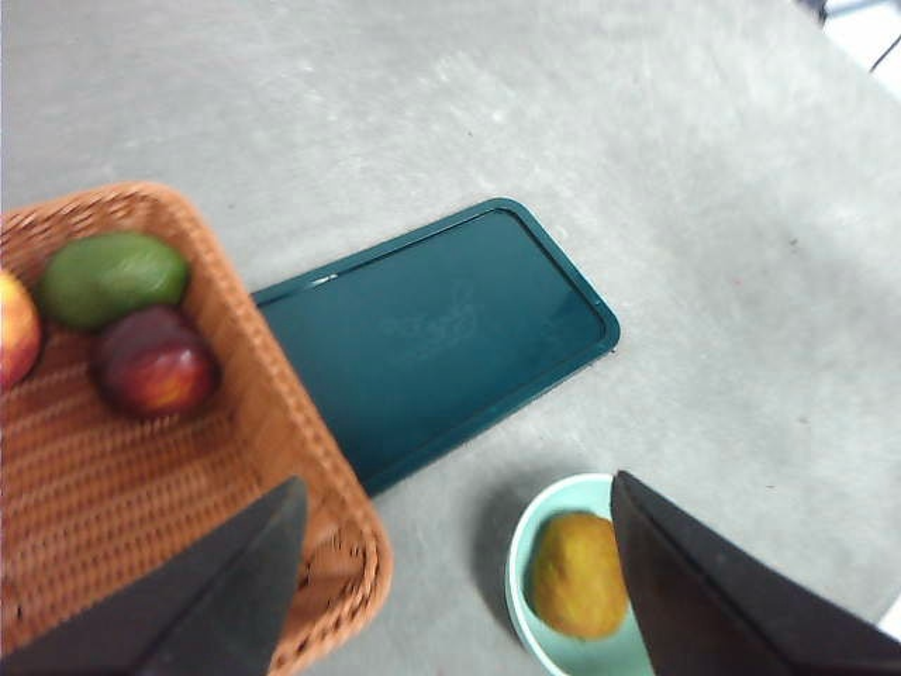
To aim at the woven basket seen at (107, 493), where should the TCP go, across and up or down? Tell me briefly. Shift 194 millimetres to the left and 131 millimetres down.
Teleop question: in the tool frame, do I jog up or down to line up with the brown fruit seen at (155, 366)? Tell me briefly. It's down.
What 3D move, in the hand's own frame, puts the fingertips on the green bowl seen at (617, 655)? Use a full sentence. It's 91 millimetres to the right, 235 millimetres down and 183 millimetres forward in the gripper's frame.
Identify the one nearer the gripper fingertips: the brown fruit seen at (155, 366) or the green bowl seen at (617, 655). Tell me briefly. The brown fruit is nearest.
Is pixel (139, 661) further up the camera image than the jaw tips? No.
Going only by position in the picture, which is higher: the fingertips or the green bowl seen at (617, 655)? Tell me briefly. The fingertips are higher in the picture.
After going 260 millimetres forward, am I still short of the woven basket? no
